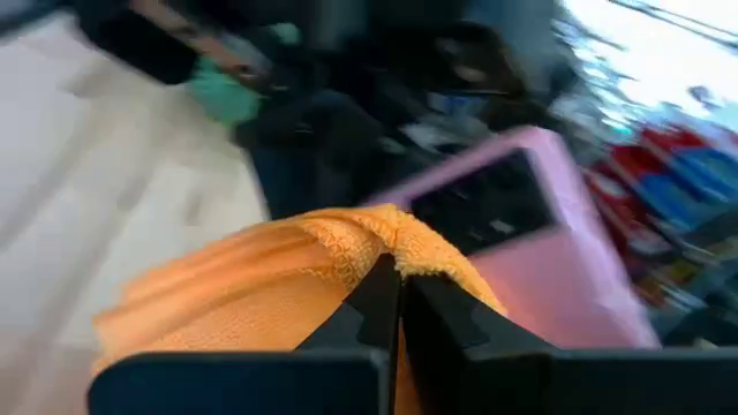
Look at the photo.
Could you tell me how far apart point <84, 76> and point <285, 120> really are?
Around 0.300 m.
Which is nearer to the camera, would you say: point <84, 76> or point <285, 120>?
It's point <285, 120>.
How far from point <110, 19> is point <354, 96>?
Somewhere around 0.086 m.
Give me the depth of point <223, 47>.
Its depth is about 0.131 m.
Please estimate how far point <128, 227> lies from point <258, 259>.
Looks like 0.200 m.
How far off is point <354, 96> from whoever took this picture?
Depth: 0.149 m.
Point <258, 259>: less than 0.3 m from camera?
yes
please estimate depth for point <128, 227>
Roughly 0.262 m.
